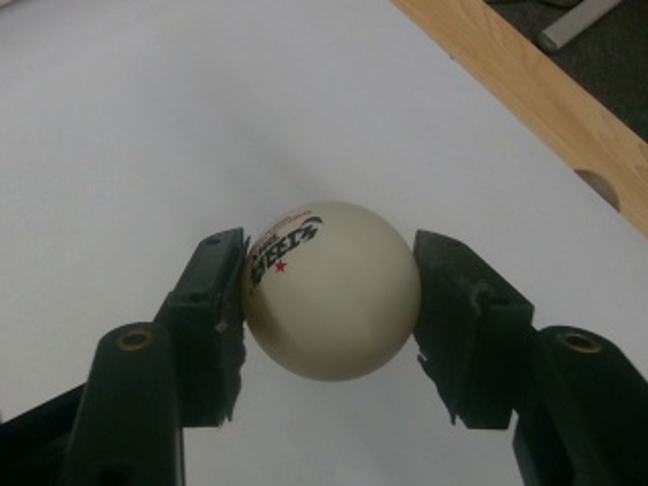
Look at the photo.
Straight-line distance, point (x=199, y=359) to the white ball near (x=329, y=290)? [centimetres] 3
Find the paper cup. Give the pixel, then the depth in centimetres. not in this picture
